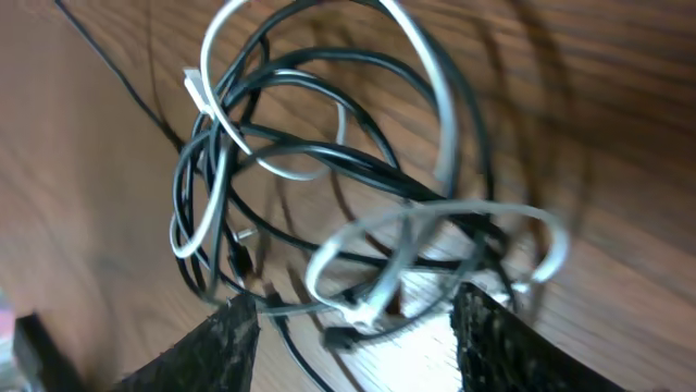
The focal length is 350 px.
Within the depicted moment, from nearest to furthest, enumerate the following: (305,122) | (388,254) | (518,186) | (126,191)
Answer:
(518,186)
(388,254)
(305,122)
(126,191)

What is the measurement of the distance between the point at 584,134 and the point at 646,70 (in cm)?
2.7

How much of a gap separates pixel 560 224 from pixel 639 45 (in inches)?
2.71

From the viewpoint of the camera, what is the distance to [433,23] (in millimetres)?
161

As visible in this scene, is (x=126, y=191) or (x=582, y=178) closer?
(x=582, y=178)

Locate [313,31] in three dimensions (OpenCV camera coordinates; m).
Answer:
(-0.017, -0.091, 0.196)

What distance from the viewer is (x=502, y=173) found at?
0.150 metres

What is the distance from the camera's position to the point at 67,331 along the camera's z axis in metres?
0.427

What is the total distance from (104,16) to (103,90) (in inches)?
2.60

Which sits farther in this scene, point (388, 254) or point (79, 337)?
point (79, 337)

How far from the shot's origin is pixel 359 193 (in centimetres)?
18.8

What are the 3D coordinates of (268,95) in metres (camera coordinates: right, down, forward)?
(-0.047, -0.061, 0.218)

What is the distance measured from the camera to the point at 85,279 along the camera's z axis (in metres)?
0.387

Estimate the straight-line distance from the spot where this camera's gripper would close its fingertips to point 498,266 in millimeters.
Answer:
82

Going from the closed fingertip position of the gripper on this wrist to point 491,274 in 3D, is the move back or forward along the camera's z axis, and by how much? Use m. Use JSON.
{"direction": "forward", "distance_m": 0.059}

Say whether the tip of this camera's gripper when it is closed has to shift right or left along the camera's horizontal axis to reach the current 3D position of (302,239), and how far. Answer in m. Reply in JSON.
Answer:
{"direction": "left", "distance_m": 0.025}

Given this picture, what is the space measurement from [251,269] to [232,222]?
0.117 ft

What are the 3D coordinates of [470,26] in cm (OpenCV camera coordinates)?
(5.4, -7.3, 15.2)

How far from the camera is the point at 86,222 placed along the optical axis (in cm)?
37.4

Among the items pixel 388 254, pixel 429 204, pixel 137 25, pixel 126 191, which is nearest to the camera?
pixel 429 204

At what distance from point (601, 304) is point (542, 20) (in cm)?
11.3

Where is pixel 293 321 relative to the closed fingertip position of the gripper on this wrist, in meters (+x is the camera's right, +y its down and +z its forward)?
(-0.032, 0.045, 0.127)

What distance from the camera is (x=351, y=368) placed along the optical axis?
0.657 feet

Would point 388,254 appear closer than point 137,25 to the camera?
Yes

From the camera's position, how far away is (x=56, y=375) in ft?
1.375

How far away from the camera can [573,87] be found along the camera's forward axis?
0.439 feet

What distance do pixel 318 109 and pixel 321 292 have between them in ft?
0.345
